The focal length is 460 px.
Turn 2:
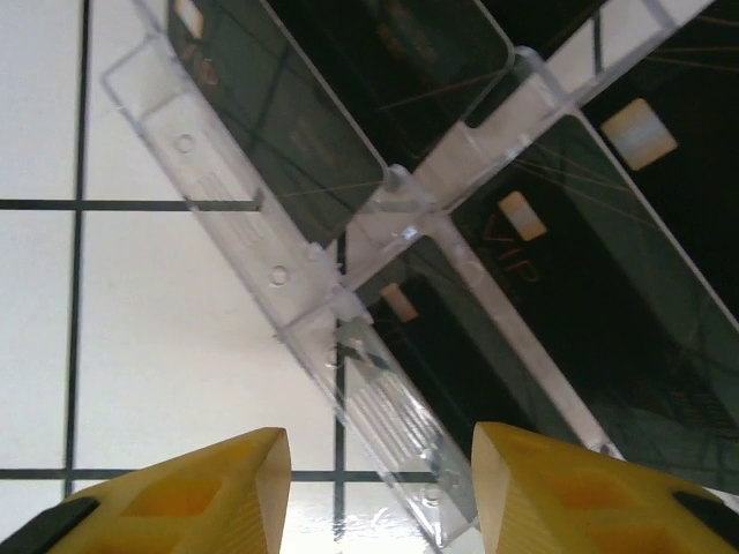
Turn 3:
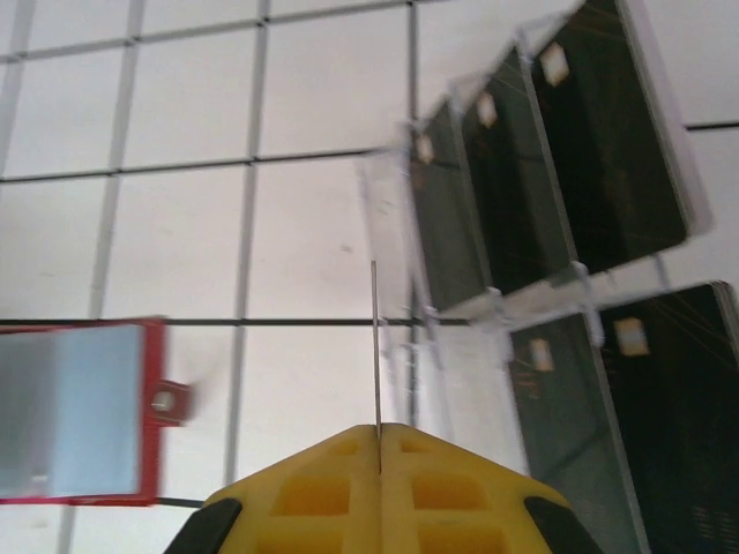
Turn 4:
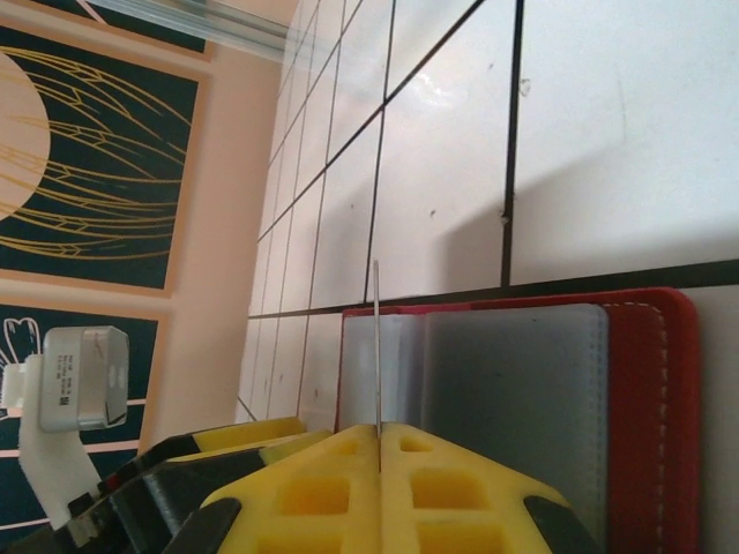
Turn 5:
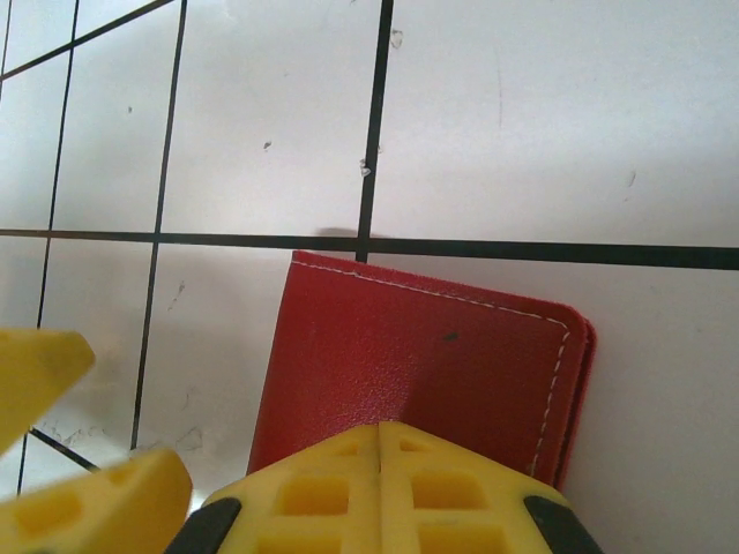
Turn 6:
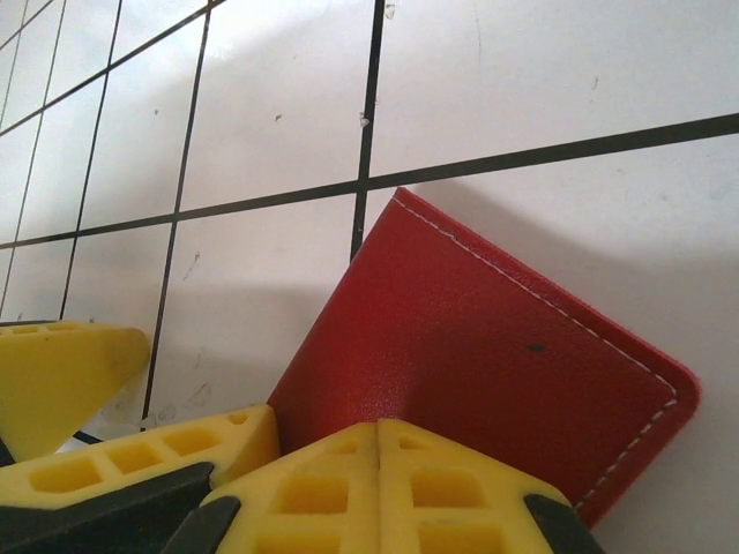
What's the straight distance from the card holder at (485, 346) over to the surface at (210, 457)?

59 mm.

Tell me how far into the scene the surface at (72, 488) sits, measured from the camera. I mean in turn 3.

262 mm.

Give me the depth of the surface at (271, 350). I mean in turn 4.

405 mm.

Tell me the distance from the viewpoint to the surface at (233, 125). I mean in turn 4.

665 mm.

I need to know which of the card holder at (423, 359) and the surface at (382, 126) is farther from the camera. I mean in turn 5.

The surface at (382, 126).

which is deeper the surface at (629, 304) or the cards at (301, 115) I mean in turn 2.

The cards at (301, 115).

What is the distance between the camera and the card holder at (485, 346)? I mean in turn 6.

92 mm.

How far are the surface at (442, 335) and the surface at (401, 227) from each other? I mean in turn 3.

64 mm.

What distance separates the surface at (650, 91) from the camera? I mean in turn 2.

80 mm.

